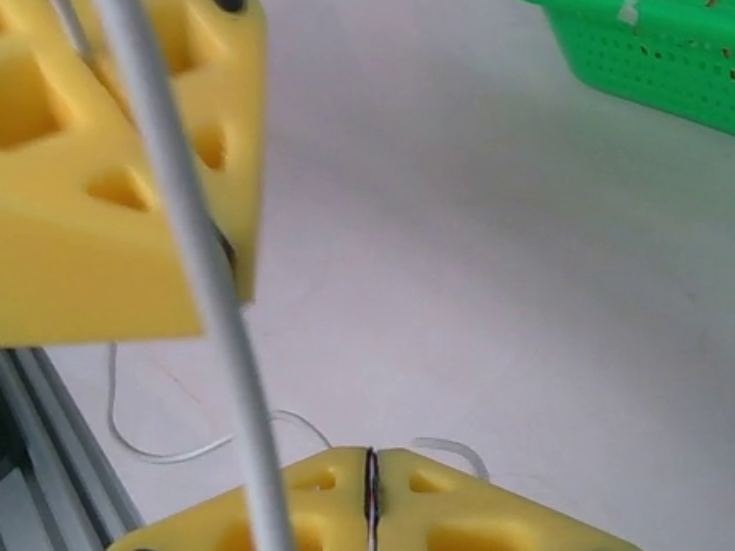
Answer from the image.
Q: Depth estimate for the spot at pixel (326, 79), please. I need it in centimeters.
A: approximately 47.6 centimeters
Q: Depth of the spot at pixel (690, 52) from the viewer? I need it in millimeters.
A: approximately 286 millimeters
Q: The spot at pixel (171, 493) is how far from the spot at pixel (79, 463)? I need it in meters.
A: approximately 0.068 meters
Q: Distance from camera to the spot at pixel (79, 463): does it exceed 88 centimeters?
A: no
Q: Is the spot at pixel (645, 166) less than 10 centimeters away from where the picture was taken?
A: no
